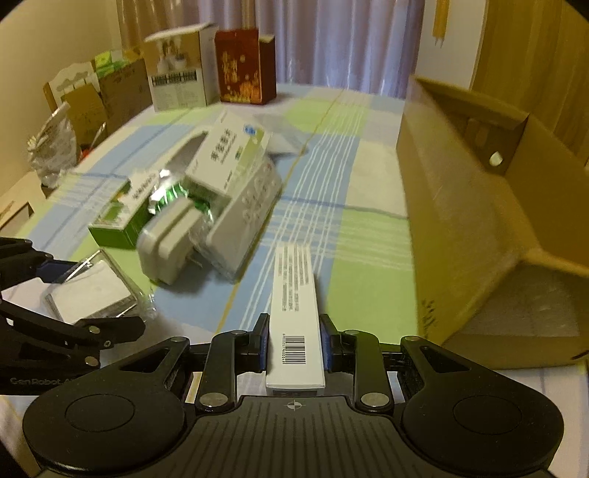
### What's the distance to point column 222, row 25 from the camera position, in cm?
104.0 cm.

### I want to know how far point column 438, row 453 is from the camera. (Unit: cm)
3.7 cm.

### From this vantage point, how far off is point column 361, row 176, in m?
0.339 m.

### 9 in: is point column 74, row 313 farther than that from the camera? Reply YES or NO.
NO.

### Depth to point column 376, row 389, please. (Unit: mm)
63 mm.

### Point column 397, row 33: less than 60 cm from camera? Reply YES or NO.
NO.

